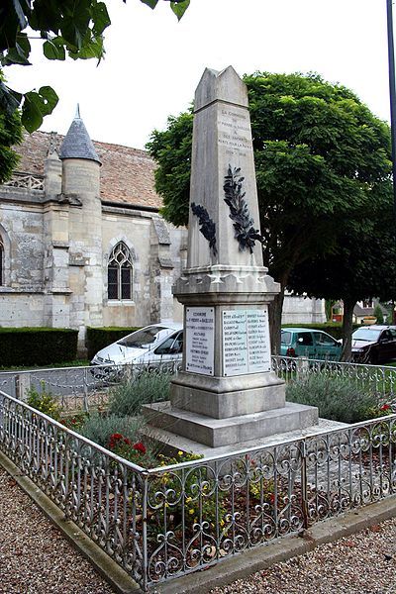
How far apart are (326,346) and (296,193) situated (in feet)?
23.3

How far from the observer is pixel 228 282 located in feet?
19.5

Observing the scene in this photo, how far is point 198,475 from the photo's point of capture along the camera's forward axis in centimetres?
386

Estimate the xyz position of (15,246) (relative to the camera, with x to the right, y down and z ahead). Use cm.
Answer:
(-693, -194, 1928)

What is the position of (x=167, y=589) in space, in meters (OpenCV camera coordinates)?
(-0.19, 1.89, 3.28)

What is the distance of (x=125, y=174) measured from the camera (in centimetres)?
2477

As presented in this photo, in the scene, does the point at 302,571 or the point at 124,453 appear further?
the point at 124,453

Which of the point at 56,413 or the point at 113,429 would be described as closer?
the point at 113,429

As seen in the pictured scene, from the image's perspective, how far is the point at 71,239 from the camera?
20000mm

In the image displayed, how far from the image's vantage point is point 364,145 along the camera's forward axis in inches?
494

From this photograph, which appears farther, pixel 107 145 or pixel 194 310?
pixel 107 145

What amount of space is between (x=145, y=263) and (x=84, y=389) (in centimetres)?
1456

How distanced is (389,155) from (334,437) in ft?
30.9

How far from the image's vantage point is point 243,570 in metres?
3.55

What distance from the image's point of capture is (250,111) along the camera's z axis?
12.3 meters

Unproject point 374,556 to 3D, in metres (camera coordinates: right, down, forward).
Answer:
(1.35, 1.99, 3.89)

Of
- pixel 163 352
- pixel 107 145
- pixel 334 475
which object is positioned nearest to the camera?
pixel 334 475

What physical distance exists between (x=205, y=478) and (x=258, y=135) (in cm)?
962

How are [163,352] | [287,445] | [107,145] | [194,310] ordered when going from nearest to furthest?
[287,445], [194,310], [163,352], [107,145]

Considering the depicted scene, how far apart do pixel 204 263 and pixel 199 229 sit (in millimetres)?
457

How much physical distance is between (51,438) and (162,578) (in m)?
1.99

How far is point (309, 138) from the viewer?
11.7 metres

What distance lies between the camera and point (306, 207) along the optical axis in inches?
478
